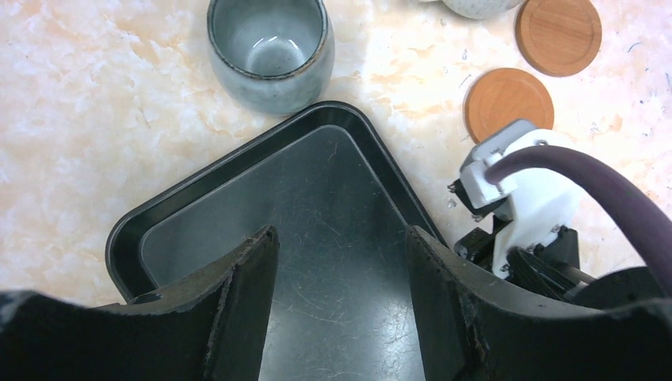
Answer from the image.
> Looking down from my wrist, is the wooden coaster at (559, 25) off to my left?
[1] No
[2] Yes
[1]
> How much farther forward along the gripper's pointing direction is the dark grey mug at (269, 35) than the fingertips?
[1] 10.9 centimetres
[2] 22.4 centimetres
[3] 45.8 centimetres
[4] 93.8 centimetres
[2]
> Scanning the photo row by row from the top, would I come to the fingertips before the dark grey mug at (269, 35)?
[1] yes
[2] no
[2]
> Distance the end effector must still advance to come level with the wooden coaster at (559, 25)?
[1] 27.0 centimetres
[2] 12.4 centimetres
[1]
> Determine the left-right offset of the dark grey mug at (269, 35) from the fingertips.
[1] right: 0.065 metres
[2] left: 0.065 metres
[2]
